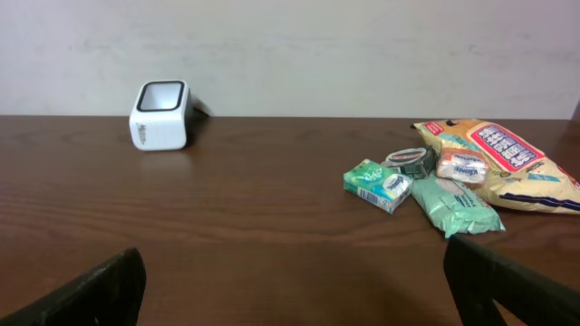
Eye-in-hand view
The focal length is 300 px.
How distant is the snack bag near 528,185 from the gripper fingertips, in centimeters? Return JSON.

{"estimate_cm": 35.6}

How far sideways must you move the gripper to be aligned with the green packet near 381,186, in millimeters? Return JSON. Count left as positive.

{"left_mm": -116}

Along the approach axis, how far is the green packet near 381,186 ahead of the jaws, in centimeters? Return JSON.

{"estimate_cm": 24.9}

